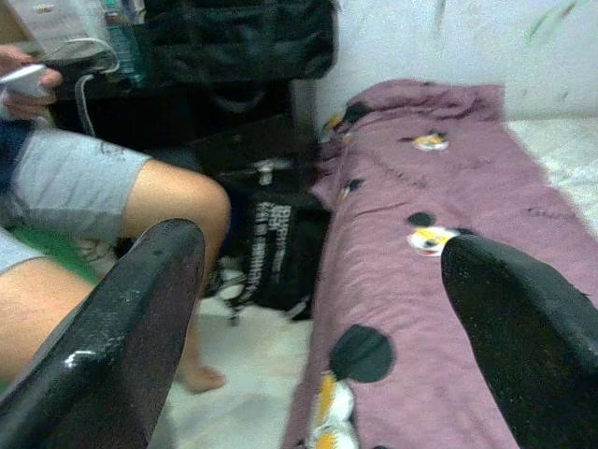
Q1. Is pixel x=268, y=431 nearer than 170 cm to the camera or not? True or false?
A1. true

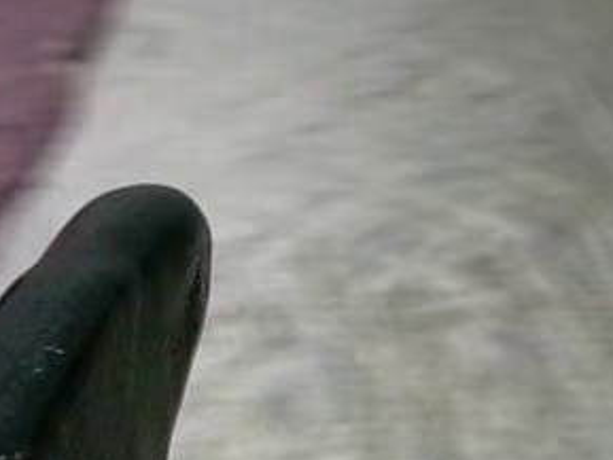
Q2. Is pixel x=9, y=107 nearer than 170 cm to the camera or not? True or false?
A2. true

